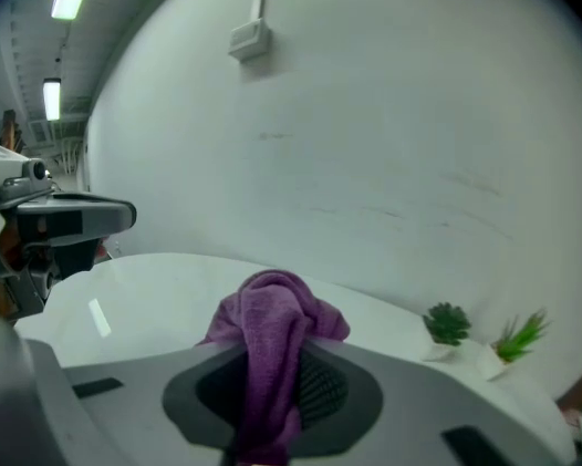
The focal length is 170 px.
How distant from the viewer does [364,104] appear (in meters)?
0.26

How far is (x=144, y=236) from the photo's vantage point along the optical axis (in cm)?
77.4

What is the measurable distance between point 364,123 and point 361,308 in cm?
34.9

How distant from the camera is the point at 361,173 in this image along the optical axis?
0.980 feet

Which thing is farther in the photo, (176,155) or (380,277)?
(176,155)

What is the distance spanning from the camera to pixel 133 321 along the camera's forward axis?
199 mm

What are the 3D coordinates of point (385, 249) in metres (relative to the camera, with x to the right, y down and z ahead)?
(0.188, 0.030, 0.309)

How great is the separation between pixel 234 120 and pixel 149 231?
752 mm

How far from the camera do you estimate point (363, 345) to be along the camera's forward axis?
213 millimetres

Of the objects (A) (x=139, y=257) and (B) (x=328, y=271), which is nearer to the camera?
(B) (x=328, y=271)

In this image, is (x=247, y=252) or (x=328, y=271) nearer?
(x=328, y=271)

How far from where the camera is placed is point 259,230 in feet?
1.38

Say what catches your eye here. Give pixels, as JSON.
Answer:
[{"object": "cloth", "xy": [273, 340]}]

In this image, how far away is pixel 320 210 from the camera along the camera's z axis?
0.35 m

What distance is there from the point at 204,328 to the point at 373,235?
13.81 inches

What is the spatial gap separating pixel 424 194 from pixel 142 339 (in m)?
0.54

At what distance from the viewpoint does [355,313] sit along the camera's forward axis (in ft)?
0.92

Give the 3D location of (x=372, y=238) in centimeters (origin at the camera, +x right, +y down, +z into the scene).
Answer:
(16.1, 0.9, 31.6)
